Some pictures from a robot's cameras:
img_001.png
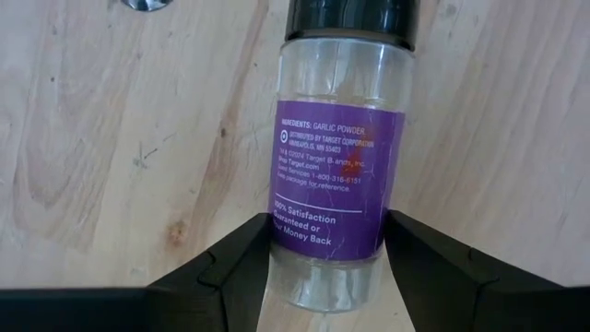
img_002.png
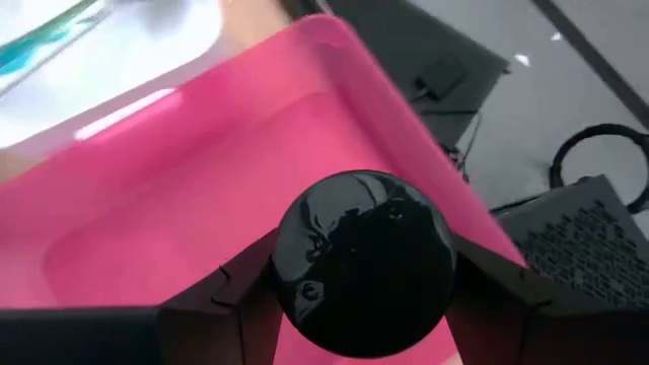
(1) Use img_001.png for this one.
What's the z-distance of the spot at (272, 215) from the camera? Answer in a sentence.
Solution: The distance from the camera to the spot at (272, 215) comes out to 11.0 centimeters.
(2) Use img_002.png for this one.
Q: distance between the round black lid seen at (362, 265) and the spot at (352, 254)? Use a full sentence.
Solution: Measured point to point, the round black lid seen at (362, 265) and the spot at (352, 254) are 0.4 centimeters apart.
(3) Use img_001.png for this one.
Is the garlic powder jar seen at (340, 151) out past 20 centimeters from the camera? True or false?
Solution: False.
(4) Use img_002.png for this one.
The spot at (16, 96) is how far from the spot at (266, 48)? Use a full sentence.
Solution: Taking depth into account, the spot at (266, 48) and the spot at (16, 96) are 15.3 centimeters apart.
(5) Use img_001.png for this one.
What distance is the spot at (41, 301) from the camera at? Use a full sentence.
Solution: The spot at (41, 301) lies at roughly 3.5 centimeters from the camera.
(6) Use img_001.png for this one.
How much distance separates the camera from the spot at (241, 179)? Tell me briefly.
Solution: The spot at (241, 179) is at a depth of 14.4 centimeters.
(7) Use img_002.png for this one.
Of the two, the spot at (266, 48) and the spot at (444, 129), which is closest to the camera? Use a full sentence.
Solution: Of the spot at (266, 48) and the spot at (444, 129), the camera is closer to the spot at (266, 48).
